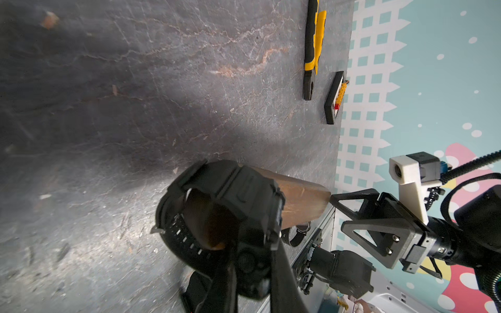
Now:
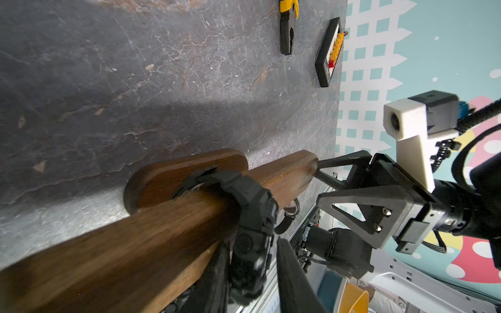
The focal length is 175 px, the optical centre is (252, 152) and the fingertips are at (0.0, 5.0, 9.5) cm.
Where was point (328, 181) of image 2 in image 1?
[345, 211]
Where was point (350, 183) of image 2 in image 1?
[362, 213]
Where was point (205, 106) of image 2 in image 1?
[255, 137]
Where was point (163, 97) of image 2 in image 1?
[235, 129]
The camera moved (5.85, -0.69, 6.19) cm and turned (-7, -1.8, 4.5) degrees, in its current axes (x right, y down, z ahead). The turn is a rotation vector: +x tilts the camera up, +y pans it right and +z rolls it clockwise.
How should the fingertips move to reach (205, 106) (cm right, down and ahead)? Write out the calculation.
Match in image 1: (255, 137)
Lens distortion: small
Corrected for the turn = (255, 137) rotated by (7, 1.8, -4.5) degrees = (259, 115)
Shift in x = 259 - 205 = 54 px
Pixels from centre = 259 - 252 = 7 px
Depth = (focal length · move right - pixels from centre · move ahead) / shift = (175 · 5.85 - 7 · 6.19) / 54 = (1023.75 - 43.33) / 54 = 980.42 / 54 = 18.2 cm
Right of the camera ≈ -4.8 cm
Down from the camera ≈ -4.4 cm
From the fingertips = (right, down, depth) - fingertips = (-4.8, -4.4, 18.2) - (0.0, 5.0, 9.5) = (-4.8, -9.4, 8.7) cm
Between the fingers? no
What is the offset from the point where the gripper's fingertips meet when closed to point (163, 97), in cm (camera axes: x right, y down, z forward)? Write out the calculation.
Match in image 1: (235, 129)
Lens distortion: small
Corrected for the turn = (235, 129) rotated by (7, 1.8, -4.5) degrees = (238, 108)
Shift in x = 238 - 163 = 75 px
Pixels from centre = 238 - 252 = -14 px
Depth = (focal length · move right - pixels from centre · move ahead) / shift = (175 · 5.85 - (-14) · 6.19) / 75 = (1023.75 - (-86.66)) / 75 = 1110.41 / 75 = 14.8 cm
Right of the camera ≈ -7.5 cm
Down from the camera ≈ -4.3 cm
From the fingertips = (right, down, depth) - fingertips = (-7.5, -4.3, 14.8) - (0.0, 5.0, 9.5) = (-7.5, -9.3, 5.3) cm
Between the fingers? no
